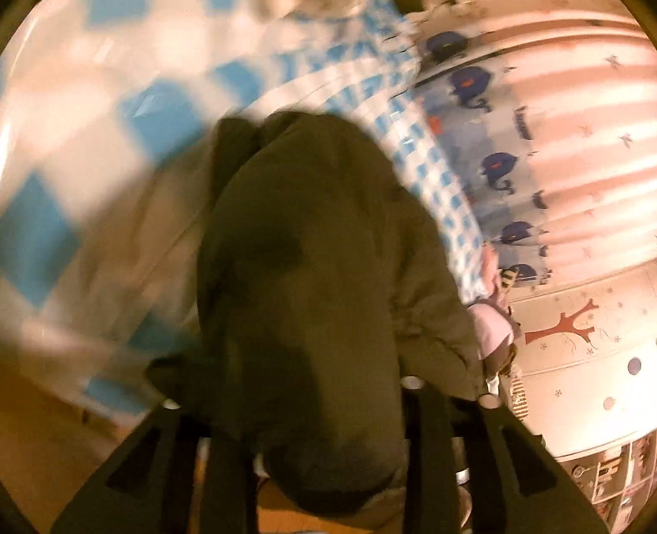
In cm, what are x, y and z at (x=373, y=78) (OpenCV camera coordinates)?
(11.0, -46.7, 52.5)

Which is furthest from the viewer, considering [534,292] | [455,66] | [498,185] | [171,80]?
[534,292]

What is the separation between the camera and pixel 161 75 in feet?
0.337

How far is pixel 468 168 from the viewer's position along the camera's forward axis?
3.548 ft

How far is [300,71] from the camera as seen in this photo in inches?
11.41

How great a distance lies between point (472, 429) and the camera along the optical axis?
64 mm

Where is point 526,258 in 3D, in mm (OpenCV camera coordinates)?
(1253, -55, 1328)

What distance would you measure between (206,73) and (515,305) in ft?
7.175

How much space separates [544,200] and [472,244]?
573 millimetres

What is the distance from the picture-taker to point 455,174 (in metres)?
1.133

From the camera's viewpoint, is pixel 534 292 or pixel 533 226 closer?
pixel 533 226

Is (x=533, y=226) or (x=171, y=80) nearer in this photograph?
(x=171, y=80)

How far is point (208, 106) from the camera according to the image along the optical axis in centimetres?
14.9

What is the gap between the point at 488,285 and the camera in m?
1.186

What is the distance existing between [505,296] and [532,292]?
1.548 feet

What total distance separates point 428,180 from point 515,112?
2.059 ft

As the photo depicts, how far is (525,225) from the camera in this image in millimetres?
1105

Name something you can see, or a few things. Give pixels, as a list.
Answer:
- checked bed [46, 240]
- whale curtain [545, 159]
- dark garment [315, 287]
